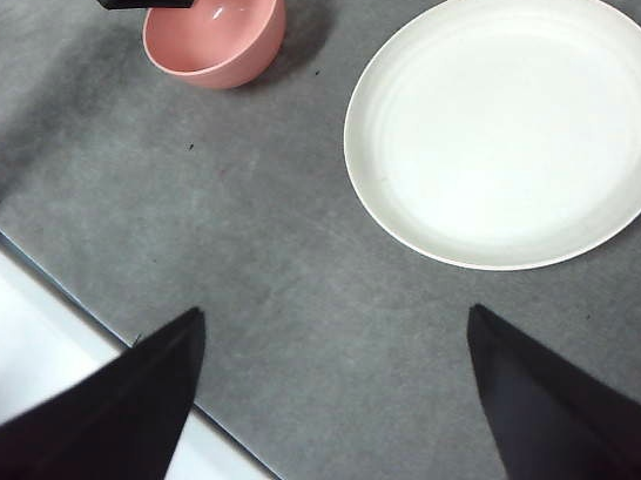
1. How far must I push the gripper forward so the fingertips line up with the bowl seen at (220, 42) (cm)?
About 38.3 cm along the axis.
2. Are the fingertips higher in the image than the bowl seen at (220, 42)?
No.
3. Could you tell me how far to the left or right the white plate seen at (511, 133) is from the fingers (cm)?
Should be 11.6 cm right.
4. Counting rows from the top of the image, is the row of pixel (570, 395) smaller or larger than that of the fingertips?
The row number is larger for pixel (570, 395).
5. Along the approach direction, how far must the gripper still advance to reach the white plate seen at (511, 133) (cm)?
23.8 cm along the approach axis.
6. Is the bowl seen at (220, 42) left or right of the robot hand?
From what I can see, left.
